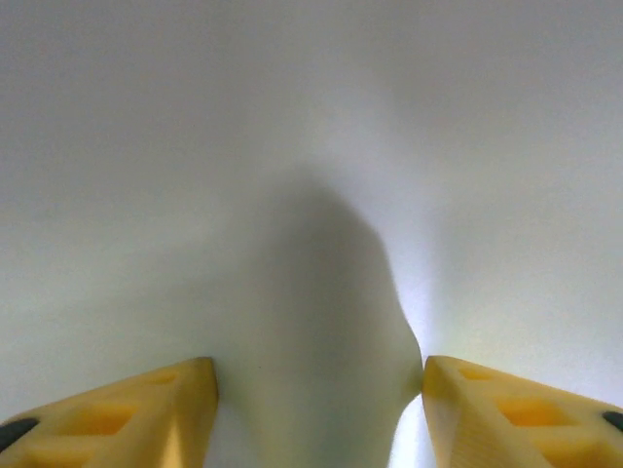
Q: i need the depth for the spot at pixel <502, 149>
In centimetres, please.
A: 8.1 cm.
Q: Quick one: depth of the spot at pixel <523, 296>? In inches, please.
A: 3.6 in.
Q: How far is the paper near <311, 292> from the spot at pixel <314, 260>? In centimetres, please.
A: 0.8 cm.
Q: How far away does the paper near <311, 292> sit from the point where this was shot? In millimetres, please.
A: 89 mm.
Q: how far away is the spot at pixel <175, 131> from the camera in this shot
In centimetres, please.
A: 7.7 cm.
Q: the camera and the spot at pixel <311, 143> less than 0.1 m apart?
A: Yes.
